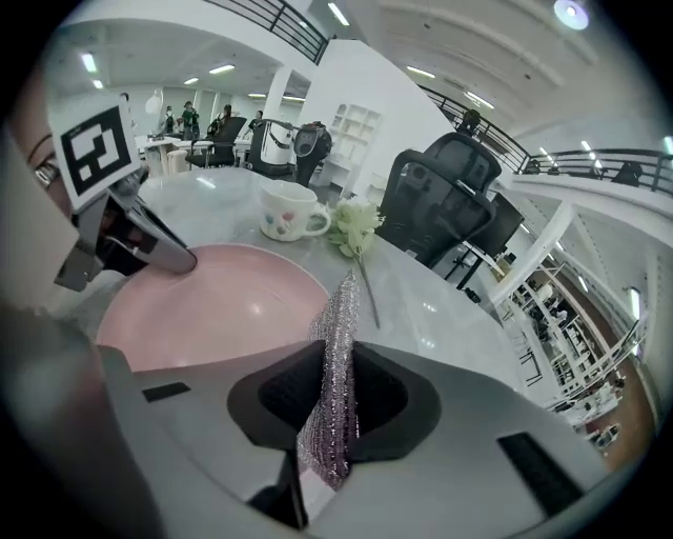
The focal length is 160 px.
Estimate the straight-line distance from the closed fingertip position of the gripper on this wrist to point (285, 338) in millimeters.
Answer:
80

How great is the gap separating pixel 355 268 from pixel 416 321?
14.8 centimetres

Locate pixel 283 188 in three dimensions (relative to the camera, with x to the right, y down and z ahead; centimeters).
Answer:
(-11.0, -14.9, 29.1)

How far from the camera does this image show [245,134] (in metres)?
2.54

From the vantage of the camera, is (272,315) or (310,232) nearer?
(272,315)

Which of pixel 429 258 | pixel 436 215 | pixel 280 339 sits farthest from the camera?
pixel 429 258

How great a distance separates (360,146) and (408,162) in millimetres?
3164

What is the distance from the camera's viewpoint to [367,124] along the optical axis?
260.3 cm

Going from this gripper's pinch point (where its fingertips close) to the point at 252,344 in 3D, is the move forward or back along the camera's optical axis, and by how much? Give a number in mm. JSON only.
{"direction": "forward", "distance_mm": 38}

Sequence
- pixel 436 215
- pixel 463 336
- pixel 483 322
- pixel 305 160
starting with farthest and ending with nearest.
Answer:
pixel 305 160 > pixel 436 215 > pixel 483 322 > pixel 463 336

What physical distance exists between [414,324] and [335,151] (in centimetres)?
383.7

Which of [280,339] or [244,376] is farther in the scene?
[280,339]

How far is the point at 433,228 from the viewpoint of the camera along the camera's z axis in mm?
652

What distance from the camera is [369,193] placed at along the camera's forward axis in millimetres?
3211

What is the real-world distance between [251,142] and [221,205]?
347.7cm

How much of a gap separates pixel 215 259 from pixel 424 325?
1.137ft

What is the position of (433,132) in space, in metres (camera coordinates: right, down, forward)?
(1.810, -2.509, 2.248)

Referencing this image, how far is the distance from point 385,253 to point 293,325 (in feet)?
0.99

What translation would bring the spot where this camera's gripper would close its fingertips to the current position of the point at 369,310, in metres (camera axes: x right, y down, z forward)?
(0.056, 0.019, 0.136)

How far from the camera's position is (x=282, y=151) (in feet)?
8.84

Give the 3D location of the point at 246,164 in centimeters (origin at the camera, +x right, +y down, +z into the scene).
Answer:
(-191.4, -206.6, 274.1)

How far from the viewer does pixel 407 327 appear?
9.43 inches

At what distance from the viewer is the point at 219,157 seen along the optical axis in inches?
57.65

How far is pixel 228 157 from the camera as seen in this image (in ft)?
5.11

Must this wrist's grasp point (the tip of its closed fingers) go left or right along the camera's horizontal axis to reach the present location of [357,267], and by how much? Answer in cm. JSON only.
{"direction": "right", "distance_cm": 4.3}

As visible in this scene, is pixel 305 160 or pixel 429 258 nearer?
pixel 429 258

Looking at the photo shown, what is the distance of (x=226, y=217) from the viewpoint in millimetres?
286
